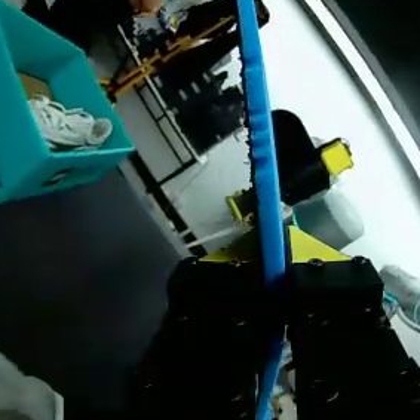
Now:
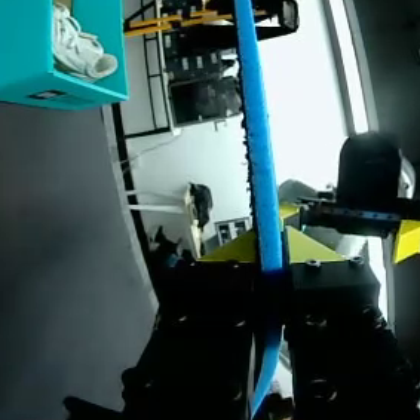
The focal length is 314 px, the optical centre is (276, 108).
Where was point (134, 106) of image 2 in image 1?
[154, 152]
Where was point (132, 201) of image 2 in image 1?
[190, 238]
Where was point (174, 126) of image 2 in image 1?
[198, 155]
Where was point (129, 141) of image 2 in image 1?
[165, 186]
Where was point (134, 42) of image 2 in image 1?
[129, 95]
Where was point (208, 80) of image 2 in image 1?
[210, 100]
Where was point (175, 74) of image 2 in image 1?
[179, 108]
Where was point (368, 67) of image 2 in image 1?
[351, 22]
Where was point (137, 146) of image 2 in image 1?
[173, 187]
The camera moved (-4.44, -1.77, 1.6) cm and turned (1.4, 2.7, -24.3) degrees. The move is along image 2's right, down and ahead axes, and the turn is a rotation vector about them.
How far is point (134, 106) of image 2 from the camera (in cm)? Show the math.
In image 1: (154, 152)
Lens distortion: too large to triangulate
Depth ≈ 294.9 cm
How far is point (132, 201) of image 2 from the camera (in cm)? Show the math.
In image 1: (190, 238)
Lens distortion: too large to triangulate
Depth ≈ 289.3 cm
